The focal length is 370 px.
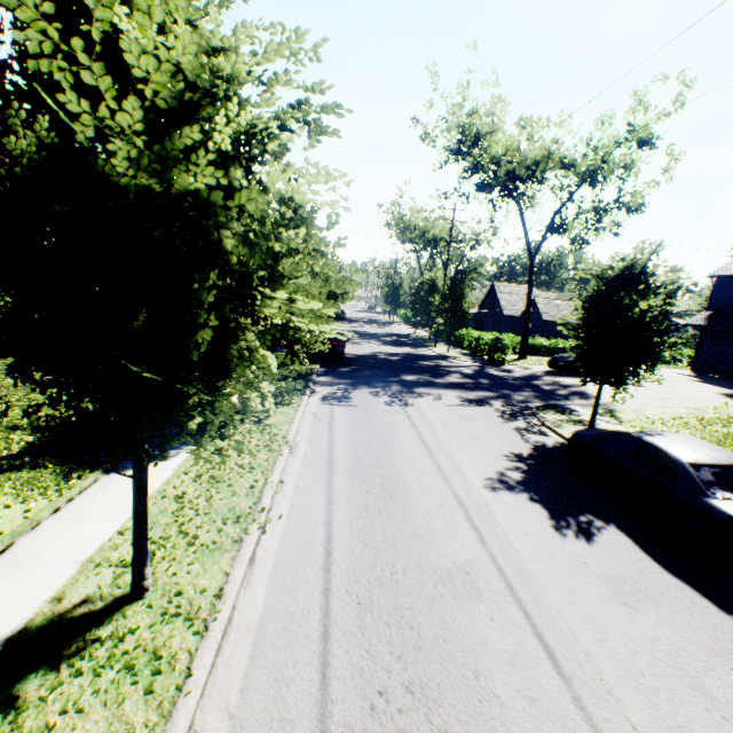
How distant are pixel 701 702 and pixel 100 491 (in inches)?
352

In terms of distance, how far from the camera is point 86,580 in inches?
184

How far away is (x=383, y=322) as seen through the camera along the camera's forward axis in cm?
6069

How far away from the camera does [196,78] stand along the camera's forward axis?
6.98 ft

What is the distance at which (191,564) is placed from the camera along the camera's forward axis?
5098 mm

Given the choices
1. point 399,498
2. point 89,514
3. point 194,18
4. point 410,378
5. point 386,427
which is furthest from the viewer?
point 410,378

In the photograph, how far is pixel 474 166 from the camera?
98.4 ft

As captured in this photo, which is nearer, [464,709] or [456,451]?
[464,709]

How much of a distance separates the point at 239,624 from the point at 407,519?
3353mm

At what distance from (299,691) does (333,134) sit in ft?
19.5

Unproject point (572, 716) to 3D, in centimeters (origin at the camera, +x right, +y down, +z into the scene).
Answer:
(211, 359, 377)

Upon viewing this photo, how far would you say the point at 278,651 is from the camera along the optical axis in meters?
4.14

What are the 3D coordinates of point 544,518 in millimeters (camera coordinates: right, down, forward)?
(3584, 3054, 7375)

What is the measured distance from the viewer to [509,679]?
407 cm

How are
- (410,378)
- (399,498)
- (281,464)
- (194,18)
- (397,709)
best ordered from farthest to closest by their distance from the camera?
(410,378)
(281,464)
(399,498)
(194,18)
(397,709)

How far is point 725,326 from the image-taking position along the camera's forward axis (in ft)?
79.0

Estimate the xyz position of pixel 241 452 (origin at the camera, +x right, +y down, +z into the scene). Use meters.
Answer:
(-2.94, 2.02, 8.58)

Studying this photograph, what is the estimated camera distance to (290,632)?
14.4ft

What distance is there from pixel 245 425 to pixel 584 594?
8.41 m

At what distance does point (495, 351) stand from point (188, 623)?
2578cm

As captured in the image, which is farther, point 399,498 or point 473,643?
point 399,498

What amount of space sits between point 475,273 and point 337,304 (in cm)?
4390

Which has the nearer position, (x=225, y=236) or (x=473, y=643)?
(x=225, y=236)
